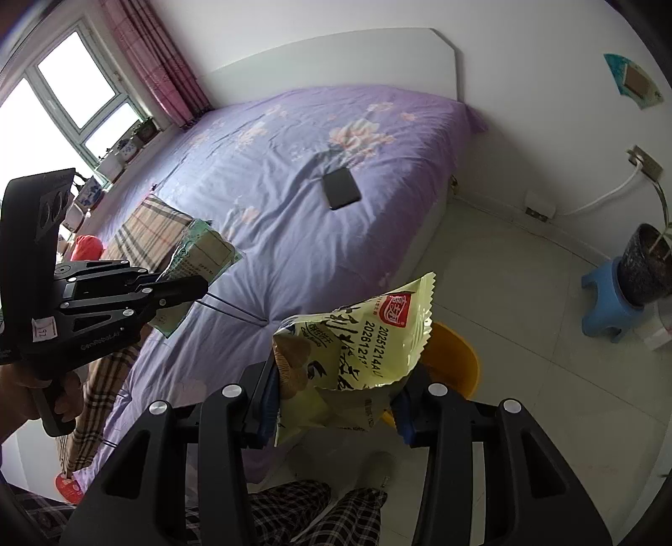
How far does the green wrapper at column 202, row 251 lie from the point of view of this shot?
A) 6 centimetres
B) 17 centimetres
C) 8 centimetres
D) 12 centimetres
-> B
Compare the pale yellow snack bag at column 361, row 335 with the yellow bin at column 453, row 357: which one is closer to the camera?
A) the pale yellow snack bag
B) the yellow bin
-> A
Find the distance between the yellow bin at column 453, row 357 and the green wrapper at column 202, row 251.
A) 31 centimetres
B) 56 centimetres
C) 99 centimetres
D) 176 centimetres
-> B
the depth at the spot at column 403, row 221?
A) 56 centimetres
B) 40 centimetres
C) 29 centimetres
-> A
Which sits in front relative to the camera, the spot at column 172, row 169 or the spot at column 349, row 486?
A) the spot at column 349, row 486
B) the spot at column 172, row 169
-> A
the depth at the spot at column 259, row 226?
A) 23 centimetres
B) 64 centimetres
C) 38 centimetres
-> B
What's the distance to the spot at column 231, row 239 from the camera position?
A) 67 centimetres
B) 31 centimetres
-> A
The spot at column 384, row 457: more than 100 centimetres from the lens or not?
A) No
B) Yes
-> A
